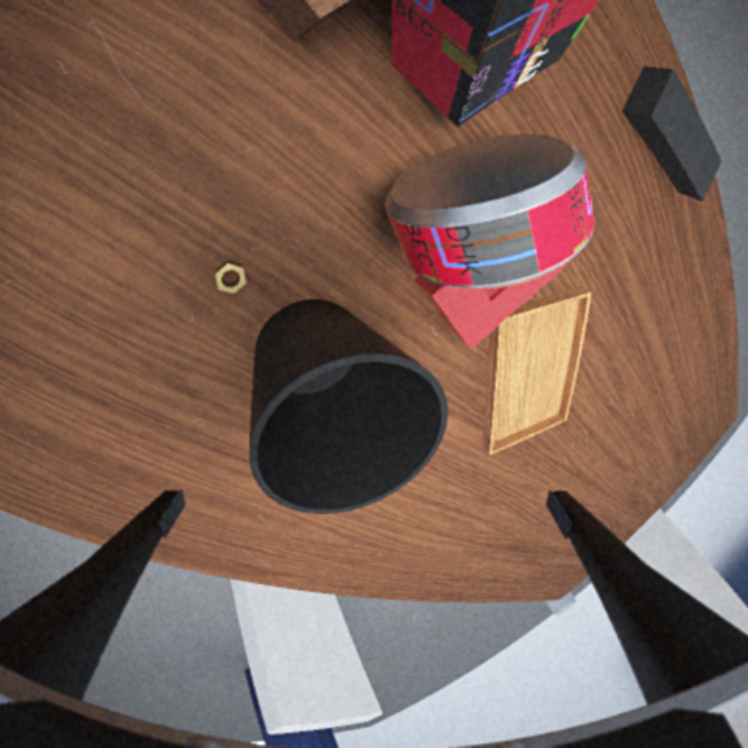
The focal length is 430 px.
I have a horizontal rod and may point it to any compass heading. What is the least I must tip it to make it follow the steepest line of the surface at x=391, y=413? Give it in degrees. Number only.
80
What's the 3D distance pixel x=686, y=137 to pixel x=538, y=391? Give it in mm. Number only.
220
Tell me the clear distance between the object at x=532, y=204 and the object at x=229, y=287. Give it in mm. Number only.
68
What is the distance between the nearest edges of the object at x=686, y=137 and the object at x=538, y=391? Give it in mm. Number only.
114
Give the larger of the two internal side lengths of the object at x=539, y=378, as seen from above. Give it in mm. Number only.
116
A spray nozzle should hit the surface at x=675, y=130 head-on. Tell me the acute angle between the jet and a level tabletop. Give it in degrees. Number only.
90
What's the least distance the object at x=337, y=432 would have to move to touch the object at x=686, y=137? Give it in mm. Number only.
209
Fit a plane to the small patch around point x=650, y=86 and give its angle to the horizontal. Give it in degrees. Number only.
90
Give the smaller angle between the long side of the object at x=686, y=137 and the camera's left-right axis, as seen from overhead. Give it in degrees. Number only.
29
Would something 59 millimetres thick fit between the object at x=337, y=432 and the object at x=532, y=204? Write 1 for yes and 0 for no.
0
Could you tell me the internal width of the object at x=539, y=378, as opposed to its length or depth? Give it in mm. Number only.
74
